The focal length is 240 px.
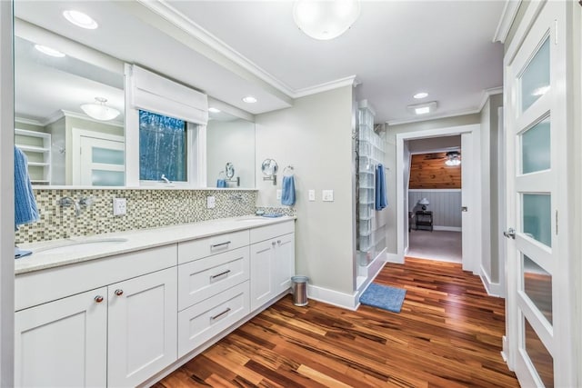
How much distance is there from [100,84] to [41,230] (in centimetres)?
105

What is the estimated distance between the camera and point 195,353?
172 cm

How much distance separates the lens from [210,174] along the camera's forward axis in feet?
8.25

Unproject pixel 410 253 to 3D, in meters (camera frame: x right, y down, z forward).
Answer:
(2.26, 1.11, 4.52)

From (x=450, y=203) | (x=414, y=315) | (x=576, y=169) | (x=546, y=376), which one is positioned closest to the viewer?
(x=576, y=169)

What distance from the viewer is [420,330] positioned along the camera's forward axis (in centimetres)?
204

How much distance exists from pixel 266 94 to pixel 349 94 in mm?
835

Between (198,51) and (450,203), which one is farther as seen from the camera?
(450,203)

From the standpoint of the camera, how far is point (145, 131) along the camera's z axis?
197 cm

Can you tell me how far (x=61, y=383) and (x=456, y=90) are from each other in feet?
12.7

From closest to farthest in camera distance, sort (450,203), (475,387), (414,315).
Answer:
(475,387), (414,315), (450,203)

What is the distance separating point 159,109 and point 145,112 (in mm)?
111

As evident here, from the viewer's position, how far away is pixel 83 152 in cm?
162

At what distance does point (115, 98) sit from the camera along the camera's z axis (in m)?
1.79

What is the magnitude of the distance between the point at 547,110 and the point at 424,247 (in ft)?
14.8

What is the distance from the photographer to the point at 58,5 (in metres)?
1.27

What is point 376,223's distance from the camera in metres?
3.38

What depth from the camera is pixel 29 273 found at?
975 millimetres

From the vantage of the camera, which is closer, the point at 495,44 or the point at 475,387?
the point at 475,387

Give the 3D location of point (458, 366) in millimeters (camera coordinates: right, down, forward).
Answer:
(1133, 1167, 1617)

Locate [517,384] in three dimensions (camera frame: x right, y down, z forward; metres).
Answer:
(1.39, 1.17, 1.46)

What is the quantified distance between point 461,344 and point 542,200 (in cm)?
133

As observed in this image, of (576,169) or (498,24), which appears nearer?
(576,169)
